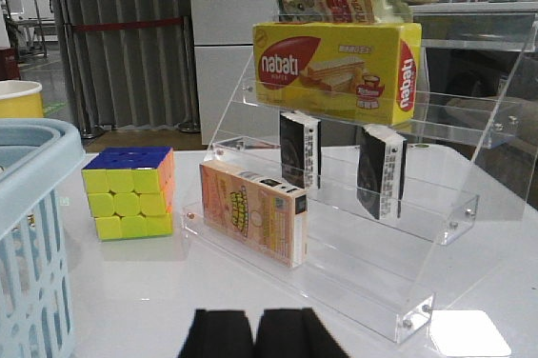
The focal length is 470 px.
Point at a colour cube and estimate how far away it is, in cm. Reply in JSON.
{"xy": [129, 181], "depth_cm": 54.0}
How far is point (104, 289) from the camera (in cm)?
47.4
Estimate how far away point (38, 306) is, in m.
0.31
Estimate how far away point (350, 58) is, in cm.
46.3
